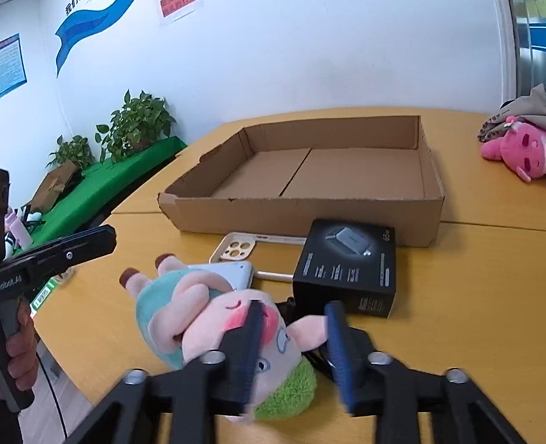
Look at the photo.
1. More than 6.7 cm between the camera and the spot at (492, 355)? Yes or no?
yes
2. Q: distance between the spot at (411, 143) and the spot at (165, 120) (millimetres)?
1251 mm
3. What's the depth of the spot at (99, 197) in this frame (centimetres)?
100.7 cm
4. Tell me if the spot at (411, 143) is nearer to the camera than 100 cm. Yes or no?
yes
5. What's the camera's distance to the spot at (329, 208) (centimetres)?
30.8 cm
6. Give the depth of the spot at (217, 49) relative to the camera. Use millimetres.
1032 mm
